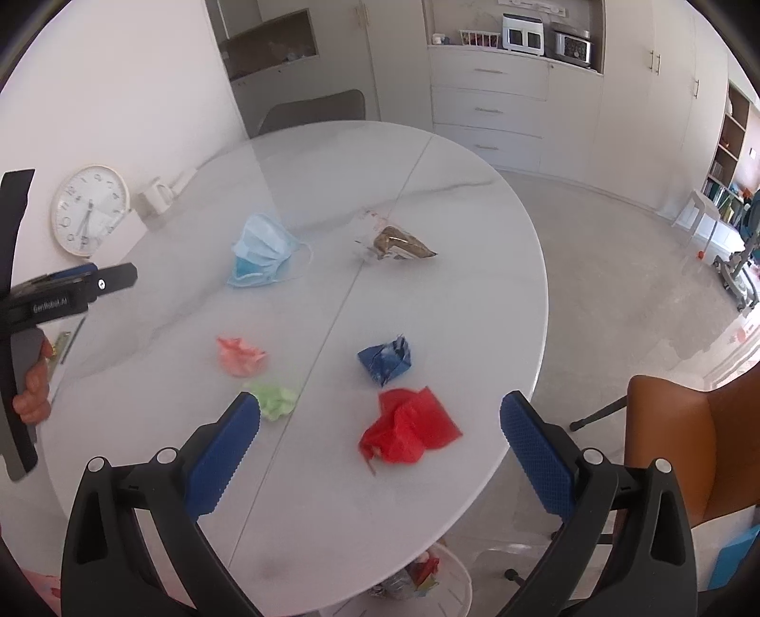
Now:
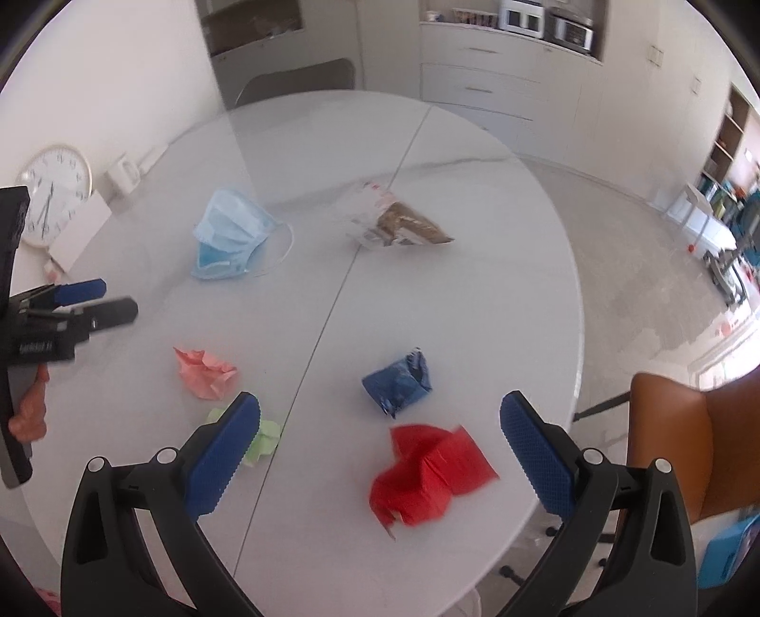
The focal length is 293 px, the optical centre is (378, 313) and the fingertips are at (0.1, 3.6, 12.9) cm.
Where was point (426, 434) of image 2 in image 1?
[403, 396]
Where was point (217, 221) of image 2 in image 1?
[250, 241]
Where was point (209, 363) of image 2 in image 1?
[244, 348]
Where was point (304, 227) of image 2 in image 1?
[320, 246]
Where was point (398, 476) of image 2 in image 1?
[380, 424]
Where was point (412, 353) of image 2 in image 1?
[398, 338]
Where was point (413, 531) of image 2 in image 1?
[391, 470]
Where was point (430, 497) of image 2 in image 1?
[405, 443]
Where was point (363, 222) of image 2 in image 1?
[363, 242]
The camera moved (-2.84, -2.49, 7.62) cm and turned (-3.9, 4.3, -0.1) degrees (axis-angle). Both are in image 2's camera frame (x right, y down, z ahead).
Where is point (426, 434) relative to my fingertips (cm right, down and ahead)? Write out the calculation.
Same point in image 1: (403, 396)
Lens distortion: too large to triangulate
Depth by eye ~ 17.6 cm
Right of the camera ~ 3.1 cm
Down from the camera ~ 7.8 cm
Offset = (right, down, depth) - fingertips = (3.1, 7.8, 17.6) - (0.1, 3.6, 12.9) = (3.0, 4.2, 4.7) cm
Is that point where the fingertips would close? no
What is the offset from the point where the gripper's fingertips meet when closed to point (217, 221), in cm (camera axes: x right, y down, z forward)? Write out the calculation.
Same point in image 1: (250, 241)
Lens distortion: too large to triangulate
Depth by eye ~ 27.1 cm
Right of the camera ~ -17.4 cm
Down from the camera ~ -10.0 cm
Offset = (right, down, depth) - fingertips = (-17.4, -10.0, 27.1) - (0.1, 3.6, 12.9) = (-17.5, -13.6, 14.2) cm
Is that point where the fingertips would close? no
